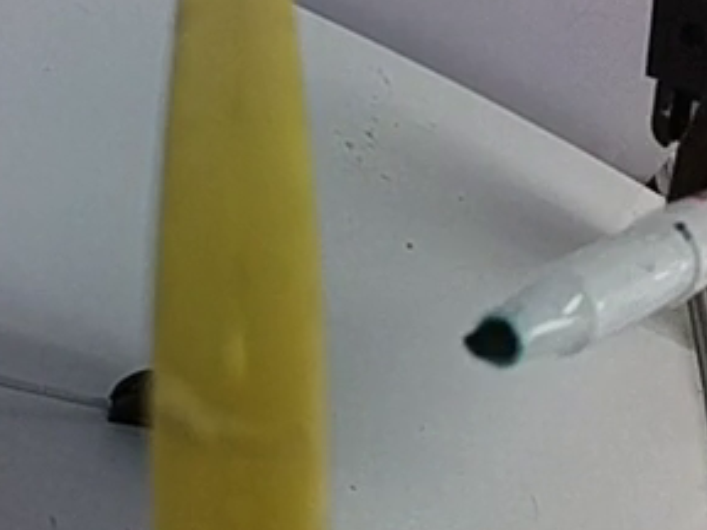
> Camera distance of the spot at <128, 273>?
about 41.0 centimetres
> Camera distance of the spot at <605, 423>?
about 49.3 centimetres
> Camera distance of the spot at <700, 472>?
about 50.5 centimetres
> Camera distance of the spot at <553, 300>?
about 6.9 centimetres
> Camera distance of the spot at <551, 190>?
about 64.2 centimetres
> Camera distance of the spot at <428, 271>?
about 51.4 centimetres
